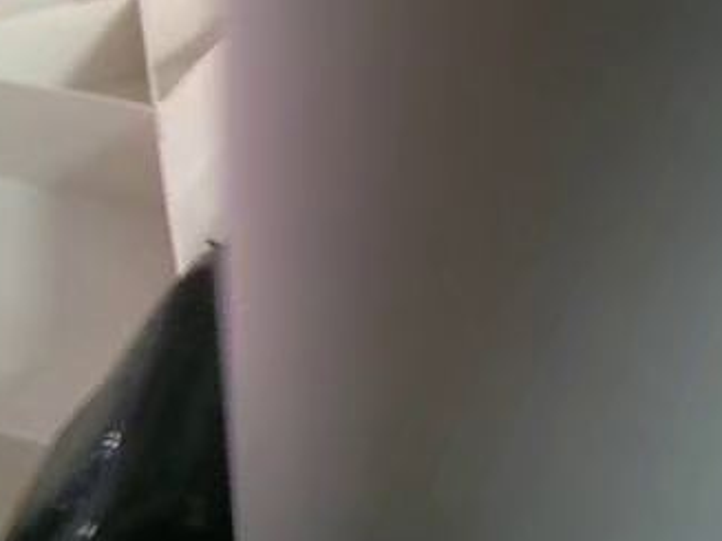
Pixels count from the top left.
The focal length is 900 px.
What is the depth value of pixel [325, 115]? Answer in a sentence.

The distance between the lens and pixel [325, 115] is 5.1 centimetres.

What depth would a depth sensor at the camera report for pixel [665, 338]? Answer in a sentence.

Seen from the camera, pixel [665, 338] lies at a depth of 5.3 centimetres.

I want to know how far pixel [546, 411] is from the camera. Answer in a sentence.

Pixel [546, 411] is at a depth of 5.6 centimetres.

